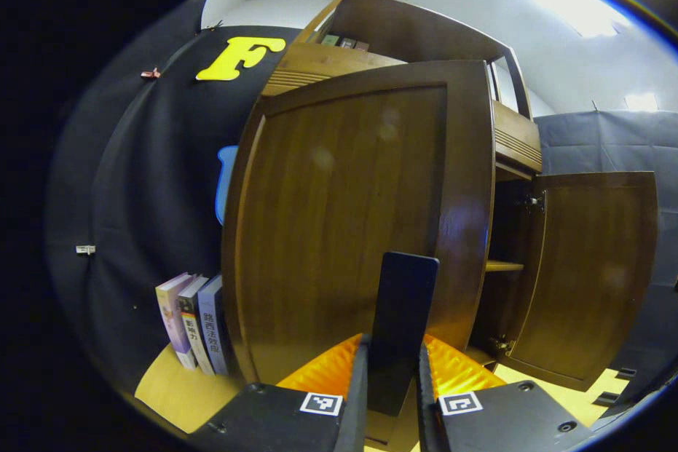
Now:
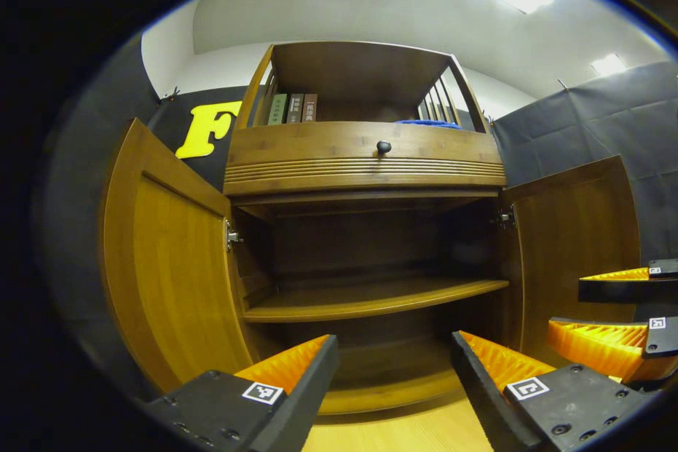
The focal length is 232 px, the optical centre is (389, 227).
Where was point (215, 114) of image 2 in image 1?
[251, 46]
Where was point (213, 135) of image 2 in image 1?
[243, 63]
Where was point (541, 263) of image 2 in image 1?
[561, 250]
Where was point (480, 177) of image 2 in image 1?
[523, 156]
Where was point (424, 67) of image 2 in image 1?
[484, 50]
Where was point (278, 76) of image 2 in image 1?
[333, 22]
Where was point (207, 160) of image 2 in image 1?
[227, 84]
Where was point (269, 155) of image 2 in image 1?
[329, 70]
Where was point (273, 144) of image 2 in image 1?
[336, 62]
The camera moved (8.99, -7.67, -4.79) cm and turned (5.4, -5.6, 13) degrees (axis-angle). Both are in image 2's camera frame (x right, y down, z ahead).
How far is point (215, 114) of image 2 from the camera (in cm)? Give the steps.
Match in image 1: (251, 46)
Lens distortion: too large to triangulate
Depth by eye ≈ 67.7 cm
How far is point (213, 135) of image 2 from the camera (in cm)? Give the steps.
Match in image 1: (243, 63)
Lens distortion: too large to triangulate
Depth by eye ≈ 66.6 cm
